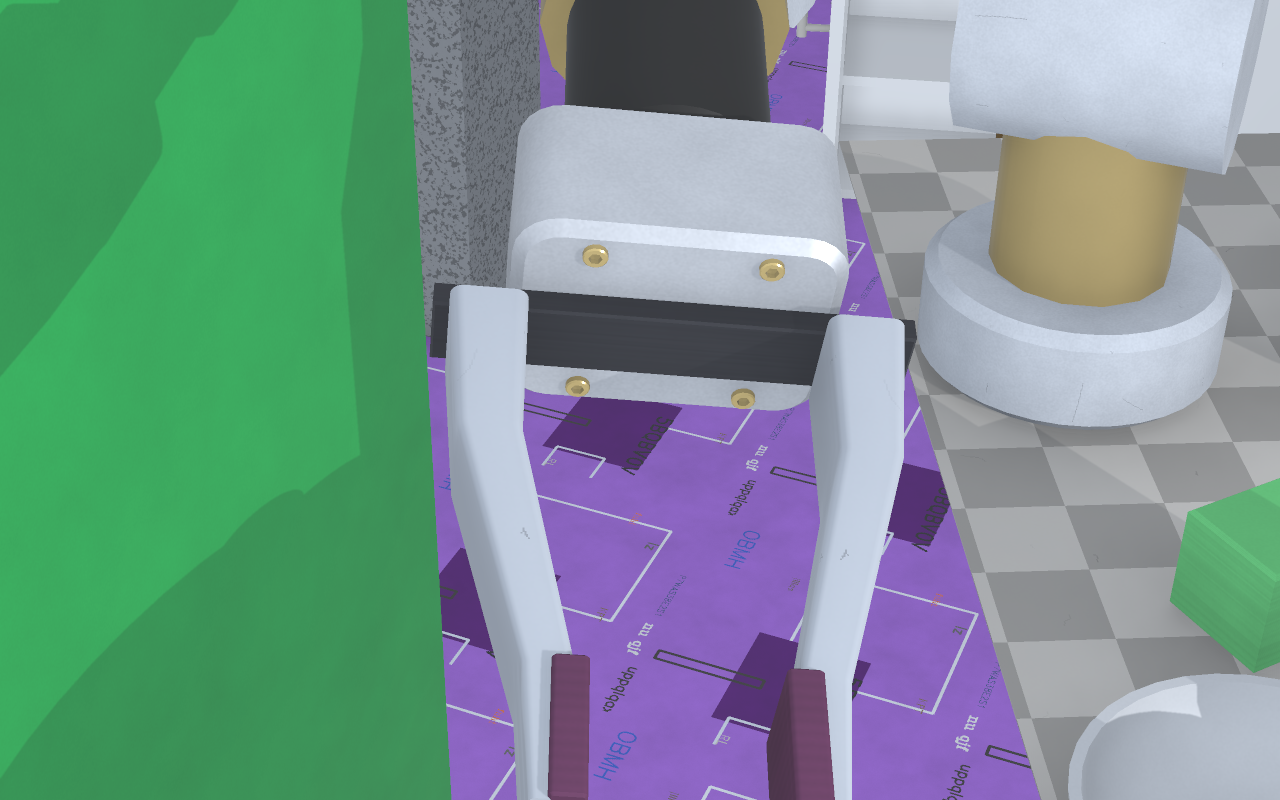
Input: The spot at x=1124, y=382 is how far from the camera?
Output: approx. 0.627 metres
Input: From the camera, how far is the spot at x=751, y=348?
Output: approx. 0.402 metres
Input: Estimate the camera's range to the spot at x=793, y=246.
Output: approx. 0.392 metres
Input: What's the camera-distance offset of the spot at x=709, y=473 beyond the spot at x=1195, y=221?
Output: approx. 1.395 metres
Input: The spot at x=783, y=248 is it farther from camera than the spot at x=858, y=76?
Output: no
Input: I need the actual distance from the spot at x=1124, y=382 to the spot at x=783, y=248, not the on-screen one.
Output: approx. 0.265 metres
